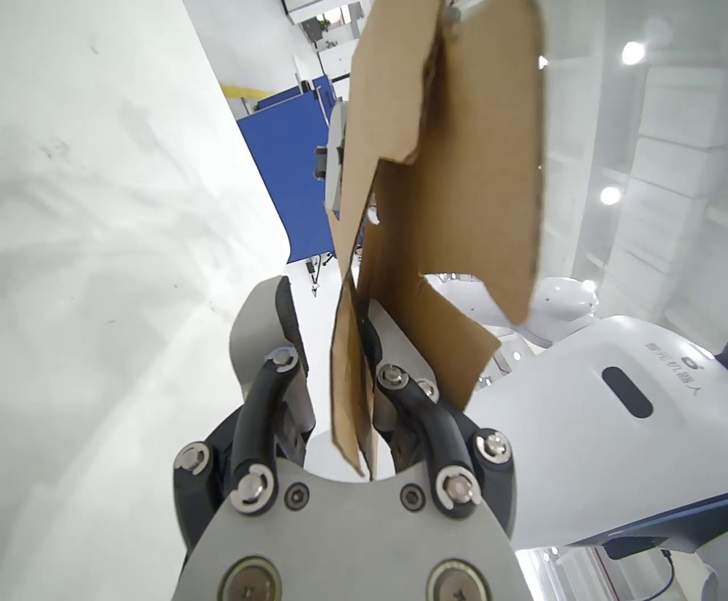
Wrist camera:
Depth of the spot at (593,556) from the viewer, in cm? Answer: 369.9 cm
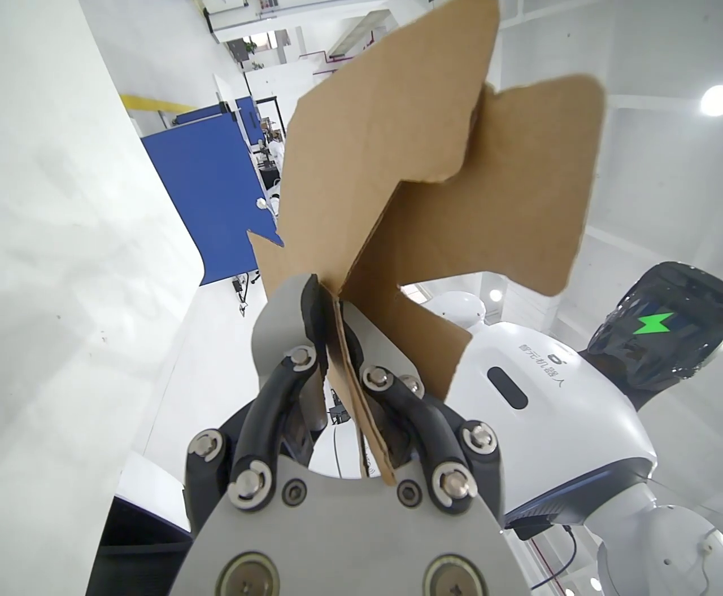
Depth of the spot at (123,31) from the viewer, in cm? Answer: 176.0 cm
